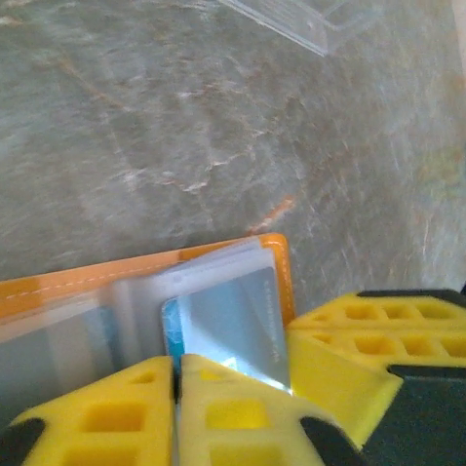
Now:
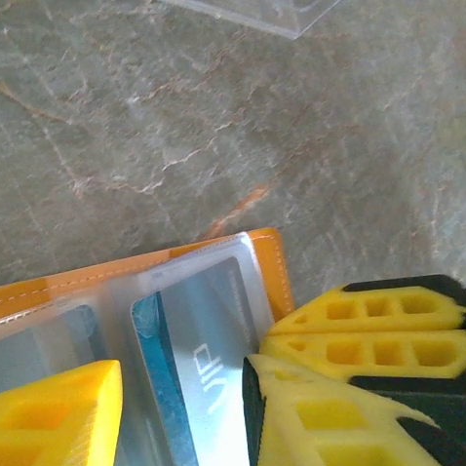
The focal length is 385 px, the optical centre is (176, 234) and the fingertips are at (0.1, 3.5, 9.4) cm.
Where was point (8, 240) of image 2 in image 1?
[61, 228]
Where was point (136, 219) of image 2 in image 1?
[182, 219]
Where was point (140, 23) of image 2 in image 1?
[195, 18]
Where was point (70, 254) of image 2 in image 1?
[120, 250]
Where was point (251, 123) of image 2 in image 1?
[283, 133]
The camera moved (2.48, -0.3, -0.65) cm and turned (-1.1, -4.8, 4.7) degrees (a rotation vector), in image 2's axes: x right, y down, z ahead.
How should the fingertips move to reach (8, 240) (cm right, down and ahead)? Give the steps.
Match in image 1: (61, 228)
Lens distortion: small
Corrected for the turn = (61, 228) rotated by (1.1, 4.8, -4.7) degrees = (95, 229)
Shift in x = 95 - 8 = 87 px
Pixels from centre = 95 - 176 = -81 px
Depth = (focal length * move right - pixels from centre * move ahead) / shift = (385 * 2.48 - (-81) * (-0.65)) / 87 = (954.8 - 52.65) / 87 = 902.15 / 87 = 10.4 cm
Right of the camera = (x - centre x) * depth / focal length = (8 - 176) * 10.4 / 385 = -4.5 cm
Down from the camera = (y - centre y) * depth / focal length = (240 - 234) * 10.4 / 385 = 0.2 cm
Offset = (right, down, depth) - fingertips = (-4.5, 0.2, 10.4) - (0.1, 3.5, 9.4) = (-4.6, -3.3, 1.0) cm
Is that point where the fingertips would close? no
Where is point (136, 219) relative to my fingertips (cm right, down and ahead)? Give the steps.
Match in image 1: (182, 219)
Lens distortion: small
Corrected for the turn = (182, 219) rotated by (1.1, 4.8, -4.7) degrees = (213, 210)
Shift in x = 213 - 136 = 77 px
Pixels from centre = 213 - 176 = 37 px
Depth = (focal length * move right - pixels from centre * move ahead) / shift = (385 * 2.48 - 37 * (-0.65)) / 77 = (954.8 - (-24.05)) / 77 = 978.85 / 77 = 12.7 cm
Right of the camera = (x - centre x) * depth / focal length = (136 - 176) * 12.7 / 385 = -1.3 cm
Down from the camera = (y - centre y) * depth / focal length = (219 - 234) * 12.7 / 385 = -0.5 cm
Offset = (right, down, depth) - fingertips = (-1.3, -0.5, 12.7) - (0.1, 3.5, 9.4) = (-1.4, -4.0, 3.3) cm
Is that point where the fingertips would close? no
